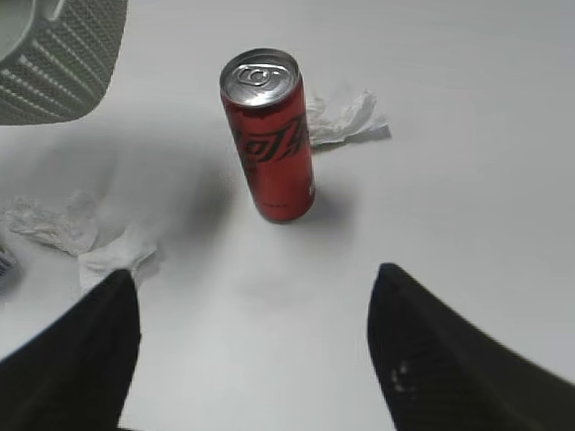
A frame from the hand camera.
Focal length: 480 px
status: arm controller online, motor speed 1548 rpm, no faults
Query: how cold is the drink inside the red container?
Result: can't tell from a photo
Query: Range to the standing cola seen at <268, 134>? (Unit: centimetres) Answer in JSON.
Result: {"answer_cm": 32.0}
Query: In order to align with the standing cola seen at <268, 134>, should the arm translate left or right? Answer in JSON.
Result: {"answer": "right"}
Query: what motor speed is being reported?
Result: 1548 rpm
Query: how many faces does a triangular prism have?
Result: five faces
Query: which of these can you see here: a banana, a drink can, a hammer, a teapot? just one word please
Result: can
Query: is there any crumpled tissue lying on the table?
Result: yes, there are some crumpled white tissues on the table.
